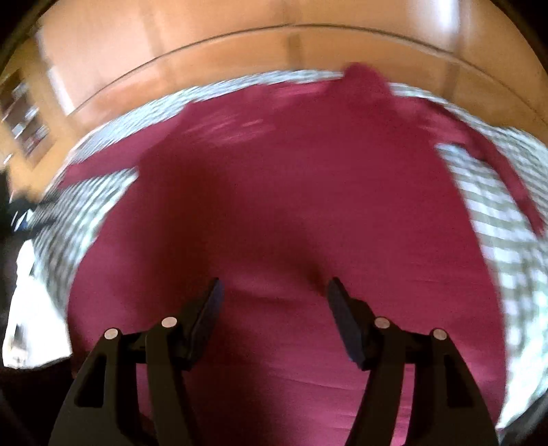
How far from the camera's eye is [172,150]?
0.776 feet

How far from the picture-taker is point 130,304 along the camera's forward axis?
128mm

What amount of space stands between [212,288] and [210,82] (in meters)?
0.579

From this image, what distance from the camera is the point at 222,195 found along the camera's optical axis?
175 mm

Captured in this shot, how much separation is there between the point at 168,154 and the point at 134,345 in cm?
23.6

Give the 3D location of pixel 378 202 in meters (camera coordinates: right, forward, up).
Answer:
(0.079, 0.146, 0.021)

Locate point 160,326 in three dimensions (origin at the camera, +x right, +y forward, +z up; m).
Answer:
(-0.046, 0.071, -0.039)

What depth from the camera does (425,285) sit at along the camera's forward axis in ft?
0.348

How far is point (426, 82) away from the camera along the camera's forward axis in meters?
0.301

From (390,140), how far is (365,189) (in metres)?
0.077

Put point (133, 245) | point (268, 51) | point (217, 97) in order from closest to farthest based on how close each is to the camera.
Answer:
point (133, 245)
point (217, 97)
point (268, 51)

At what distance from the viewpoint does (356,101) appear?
0.229 m

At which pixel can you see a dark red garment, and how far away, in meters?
[291, 205], 0.157 meters

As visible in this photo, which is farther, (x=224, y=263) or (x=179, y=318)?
(x=224, y=263)

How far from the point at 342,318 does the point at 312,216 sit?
0.261 feet

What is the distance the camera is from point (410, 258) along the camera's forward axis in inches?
4.66

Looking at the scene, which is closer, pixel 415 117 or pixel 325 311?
pixel 325 311

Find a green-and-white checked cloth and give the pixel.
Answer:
[506, 219]

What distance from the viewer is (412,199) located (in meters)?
0.141
